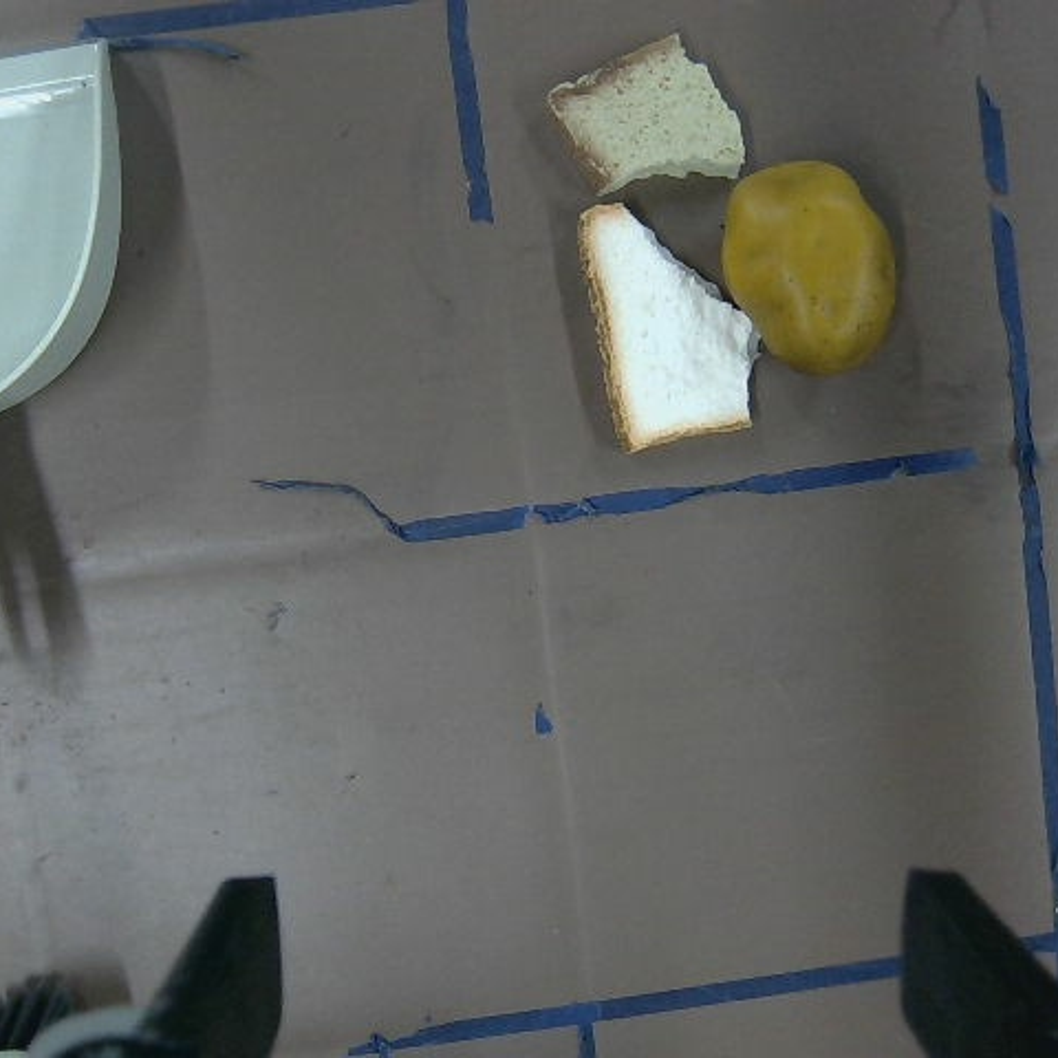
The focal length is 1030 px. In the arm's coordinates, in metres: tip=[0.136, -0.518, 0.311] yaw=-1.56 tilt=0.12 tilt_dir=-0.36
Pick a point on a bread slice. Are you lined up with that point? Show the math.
Bread slice: at (675, 347)
Going straight down, the gripper lands at: (512, 653)
Error right in the picture ≈ 0.075 m
Error up in the picture ≈ 0.137 m
Picture right, in the arm's axes = (cos(yaw), sin(yaw)) = (cos(-1.56), sin(-1.56)) = (0.011, -1.000)
Picture up, in the arm's axes = (-sin(yaw), cos(yaw)) = (1.000, 0.011)
Move = error right · picture right + error up · picture up = 0.075 · (0.011, -1.000) + 0.137 · (1.000, 0.011) = (0.138, -0.073) m
New position = tip + move = (0.136, -0.518) + (0.138, -0.073) = (0.274, -0.591) m
Length of the move = √(0.138² + (-0.073)²) = 0.156 m
Lined up (within 0.02 m)? 0.156 ≥ 0.02, so no
